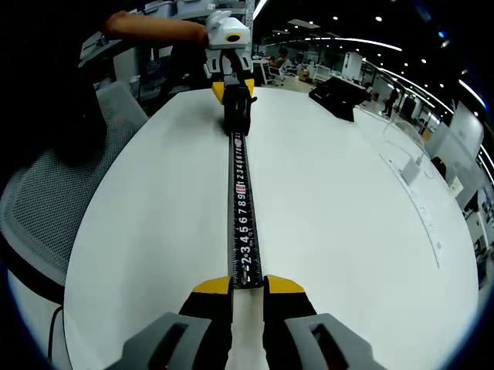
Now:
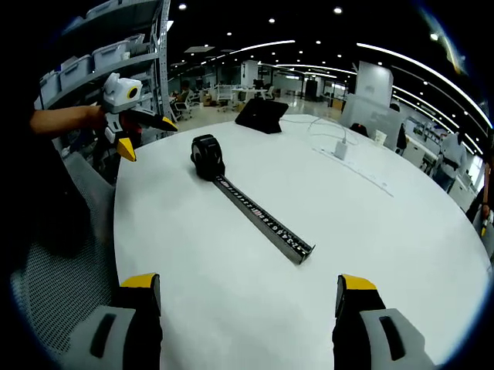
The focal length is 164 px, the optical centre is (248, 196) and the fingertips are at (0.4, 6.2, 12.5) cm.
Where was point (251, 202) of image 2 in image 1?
[246, 173]
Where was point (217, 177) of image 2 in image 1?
[236, 133]
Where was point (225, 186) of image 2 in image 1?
[234, 145]
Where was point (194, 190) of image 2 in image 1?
[207, 140]
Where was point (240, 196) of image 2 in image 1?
[240, 162]
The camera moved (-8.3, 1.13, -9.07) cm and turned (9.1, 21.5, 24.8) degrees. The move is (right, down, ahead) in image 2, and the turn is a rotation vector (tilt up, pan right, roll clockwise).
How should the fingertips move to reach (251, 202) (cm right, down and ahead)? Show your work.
Match in image 1: (246, 173)
Lens distortion: small
Corrected for the turn = (246, 173) rotated by (-9.1, -21.5, -24.8) degrees = (179, 215)
Shift in x = 179 - 251 = -72 px
Pixels from centre = 179 - 248 = -69 px
Depth = (focal length × move right - pixels from centre × move ahead) / shift = (164 × (-8.3) - (-69) × (-9.07)) / (-72) = (-1361.2 - 625.83) / (-72) = -1987.03 / (-72) = 27.6 cm
Right of the camera = (x - centre x) × depth / focal length = (251 - 248) × 27.6 / 164 = 0.5 cm
Down from the camera = (y - centre y) × depth / focal length = (202 - 196) × 27.6 / 164 = 1.0 cm
From the fingertips = (right, down, depth) - fingertips = (0.5, 1.0, 27.6) - (0.4, 6.2, 12.5) = (0.1, -5.2, 15.1) cm
Between the fingers? no
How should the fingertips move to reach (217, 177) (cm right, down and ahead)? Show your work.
Match in image 1: (236, 133)
Lens distortion: small
Corrected for the turn = (236, 133) rotated by (-9.1, -21.5, -24.8) degrees = (150, 180)
Shift in x = 150 - 217 = -67 px
Pixels from centre = 150 - 248 = -98 px
Depth = (focal length × move right - pixels from centre × move ahead) / shift = (164 × (-8.3) - (-98) × (-9.07)) / (-67) = (-1361.2 - 888.86) / (-67) = -2250.06 / (-67) = 33.6 cm
Right of the camera ≈ -6.6 cm
Down from the camera ≈ -4.0 cm
From the fingertips = (right, down, depth) - fingertips = (-6.6, -4.0, 33.6) - (0.4, 6.2, 12.5) = (-7.0, -10.2, 21.1) cm
Between the fingers? no
